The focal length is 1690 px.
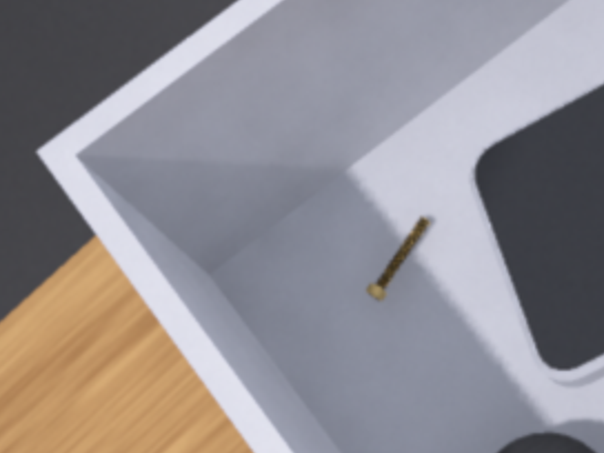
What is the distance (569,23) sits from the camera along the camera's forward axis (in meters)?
0.530

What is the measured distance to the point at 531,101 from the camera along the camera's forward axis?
0.525 metres

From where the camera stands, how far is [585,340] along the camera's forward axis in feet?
1.309

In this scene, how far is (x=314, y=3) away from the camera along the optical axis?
435 millimetres

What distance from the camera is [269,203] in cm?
51.8

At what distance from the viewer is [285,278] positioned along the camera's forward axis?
0.527 metres
